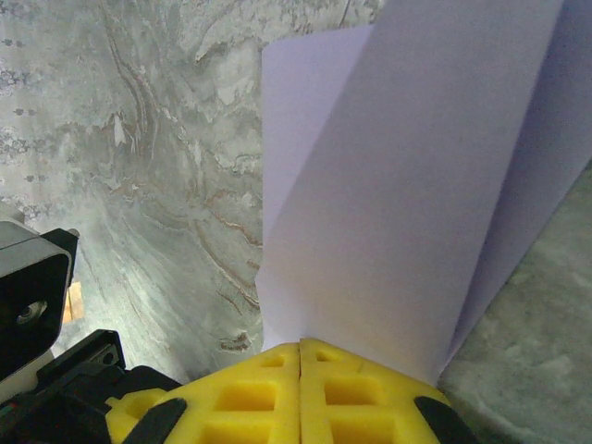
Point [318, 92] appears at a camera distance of 82 mm.
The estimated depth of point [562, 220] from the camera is 50 mm.
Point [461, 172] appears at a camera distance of 60 mm.
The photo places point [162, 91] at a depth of 153 mm.
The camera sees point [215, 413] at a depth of 60 mm.
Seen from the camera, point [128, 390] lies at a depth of 134 mm.
